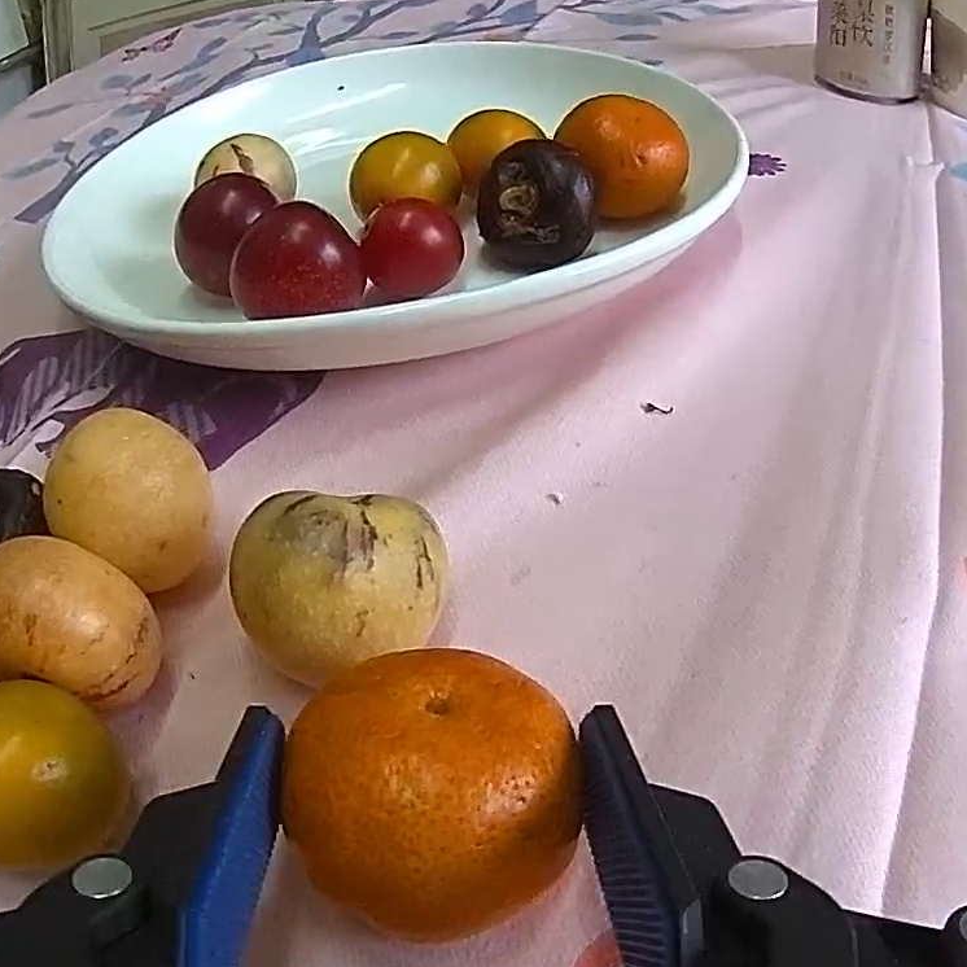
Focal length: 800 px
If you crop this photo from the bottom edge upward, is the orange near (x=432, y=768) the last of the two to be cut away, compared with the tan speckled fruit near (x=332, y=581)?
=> No.
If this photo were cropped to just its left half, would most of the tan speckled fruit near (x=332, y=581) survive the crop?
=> Yes.
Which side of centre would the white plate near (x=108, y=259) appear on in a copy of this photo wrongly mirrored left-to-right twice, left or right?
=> Left.
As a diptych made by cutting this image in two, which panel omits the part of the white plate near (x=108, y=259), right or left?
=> Right.
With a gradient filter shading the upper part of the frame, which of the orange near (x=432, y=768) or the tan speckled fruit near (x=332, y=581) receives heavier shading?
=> The tan speckled fruit.
